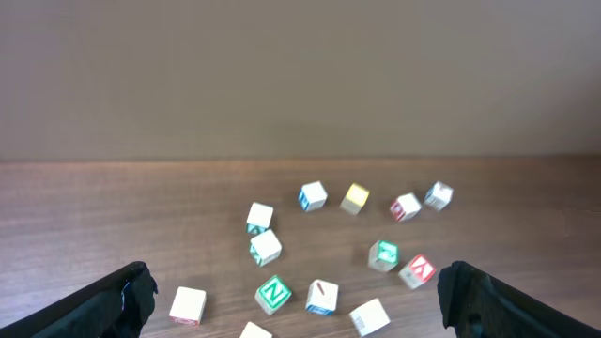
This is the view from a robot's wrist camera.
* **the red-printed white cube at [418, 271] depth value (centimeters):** 40.6
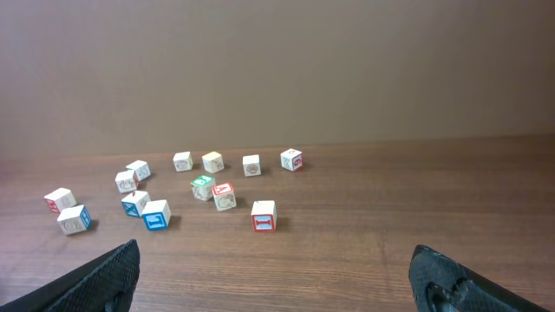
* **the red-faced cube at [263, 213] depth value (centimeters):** 37.4
